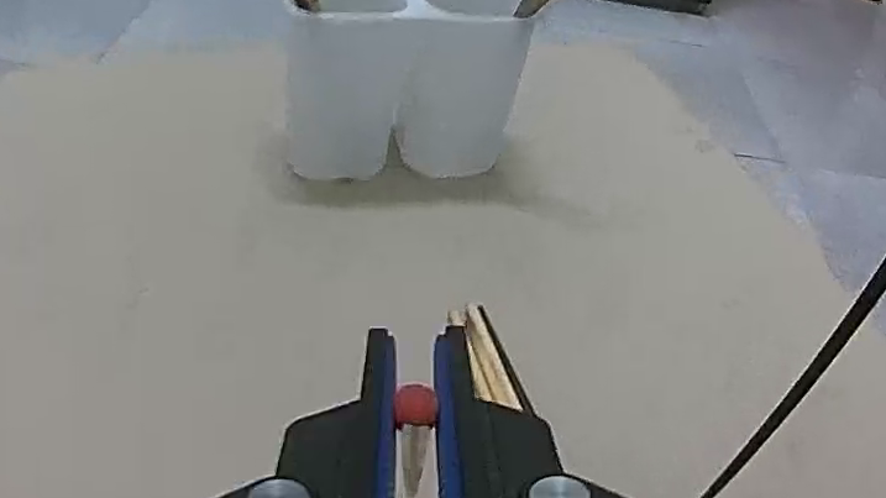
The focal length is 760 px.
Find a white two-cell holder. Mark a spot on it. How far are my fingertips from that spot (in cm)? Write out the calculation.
Where the fingertips would meet: at (410, 352), depth ≈ 13.1 cm
White two-cell holder: at (354, 52), depth ≈ 42.5 cm
Ahead = object depth - fingertip depth = 42.5 - 13.1 = 29.4 cm
Right of the fingertips ≈ -3.2 cm
Down from the fingertips ≈ -9.2 cm
Straight-line distance = √(ahead² + right² + down²) = √(29.4² + (-3.2)² + (-9.2)²) = 31.0 cm
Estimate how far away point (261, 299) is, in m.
0.397
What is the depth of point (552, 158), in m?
0.529
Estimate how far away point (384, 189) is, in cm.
48.3
